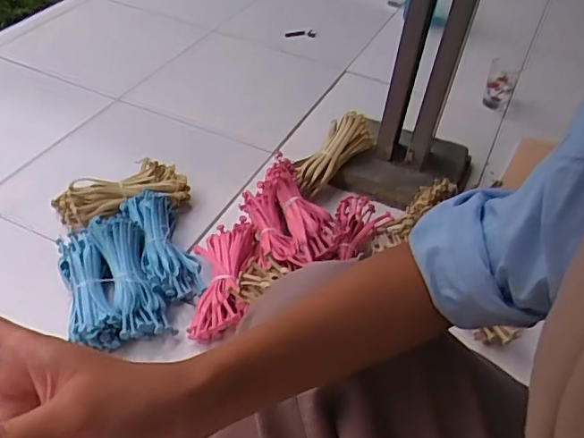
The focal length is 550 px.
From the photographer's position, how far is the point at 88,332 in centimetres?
72.7

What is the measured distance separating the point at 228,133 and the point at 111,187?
0.819 metres

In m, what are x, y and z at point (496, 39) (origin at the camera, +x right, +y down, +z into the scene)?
(0.425, -0.372, 1.142)

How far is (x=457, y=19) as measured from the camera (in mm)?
809

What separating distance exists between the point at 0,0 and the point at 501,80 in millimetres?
1598

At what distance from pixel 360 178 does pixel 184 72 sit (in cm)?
61.5

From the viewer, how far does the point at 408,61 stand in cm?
91.0

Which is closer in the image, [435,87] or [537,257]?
[537,257]

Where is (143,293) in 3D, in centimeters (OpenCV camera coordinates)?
(-21.2, 10.7, 78.6)

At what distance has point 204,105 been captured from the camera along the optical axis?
4.955 ft

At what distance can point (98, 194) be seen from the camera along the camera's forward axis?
0.911 m

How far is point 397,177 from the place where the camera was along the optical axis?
39.37 inches

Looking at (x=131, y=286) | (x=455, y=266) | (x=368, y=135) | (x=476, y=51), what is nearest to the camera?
(x=455, y=266)

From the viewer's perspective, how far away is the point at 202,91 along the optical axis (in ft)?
4.828

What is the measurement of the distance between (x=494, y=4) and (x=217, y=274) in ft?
2.427

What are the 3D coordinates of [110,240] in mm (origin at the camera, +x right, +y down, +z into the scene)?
(-273, 32, 827)

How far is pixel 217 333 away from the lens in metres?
0.770

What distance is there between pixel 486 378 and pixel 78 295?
572 millimetres

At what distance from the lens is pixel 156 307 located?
781mm

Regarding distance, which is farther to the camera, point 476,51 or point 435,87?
point 476,51

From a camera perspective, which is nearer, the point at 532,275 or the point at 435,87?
the point at 532,275

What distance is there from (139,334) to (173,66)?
0.794m

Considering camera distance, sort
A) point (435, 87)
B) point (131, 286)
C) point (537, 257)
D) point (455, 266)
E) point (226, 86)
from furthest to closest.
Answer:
point (226, 86), point (435, 87), point (131, 286), point (455, 266), point (537, 257)
